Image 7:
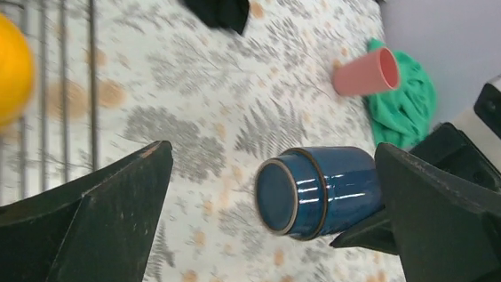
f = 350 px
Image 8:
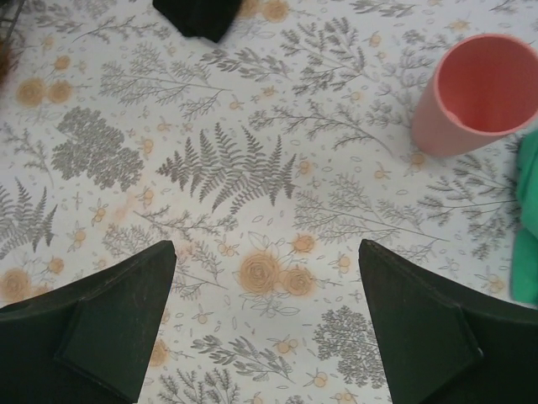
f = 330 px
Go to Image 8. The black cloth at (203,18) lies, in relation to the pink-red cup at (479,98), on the left side of it in the image.
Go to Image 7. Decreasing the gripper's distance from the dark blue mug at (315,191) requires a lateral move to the right.
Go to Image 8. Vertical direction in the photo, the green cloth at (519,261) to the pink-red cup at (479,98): up.
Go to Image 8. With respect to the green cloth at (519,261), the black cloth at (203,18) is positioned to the left in the frame.
